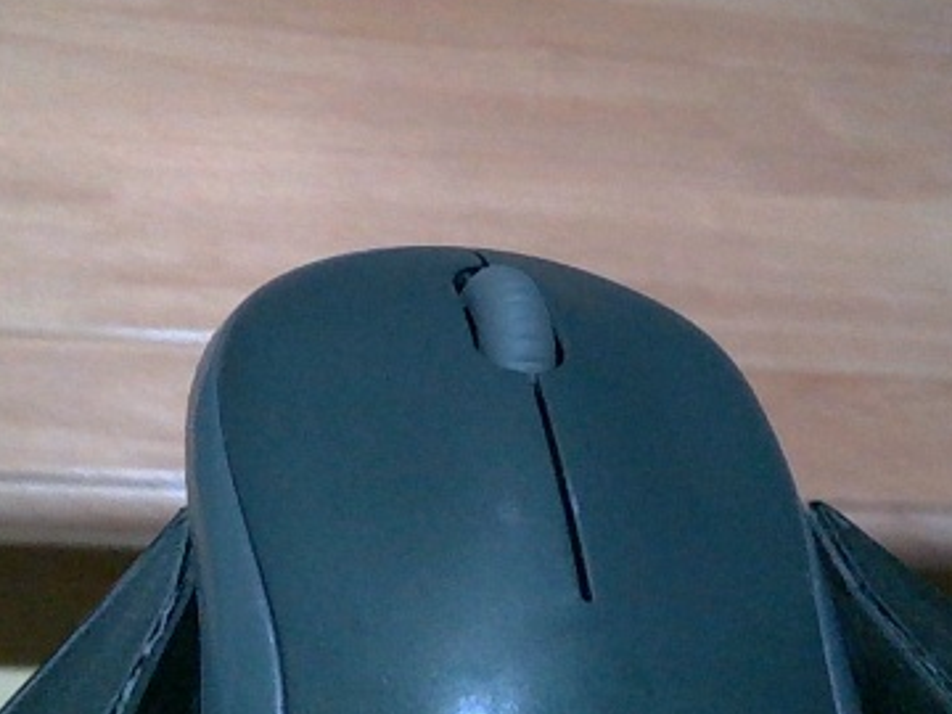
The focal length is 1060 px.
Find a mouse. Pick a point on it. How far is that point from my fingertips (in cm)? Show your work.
Where the fingertips would meet: pixel (501, 547), depth ≈ 10.0 cm
Mouse: pixel (527, 683), depth ≈ 7.3 cm
Ahead = object depth - fingertip depth = 7.3 - 10.0 = -2.7 cm
Right of the fingertips ≈ 0.0 cm
Down from the fingertips ≈ 0.3 cm
Total distance = √(ahead² + right² + down²) = √((-2.7)² + 0.0² + 0.3²) = 2.7 cm
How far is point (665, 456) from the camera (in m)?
0.090
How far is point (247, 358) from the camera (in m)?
0.098
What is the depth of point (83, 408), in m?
0.233
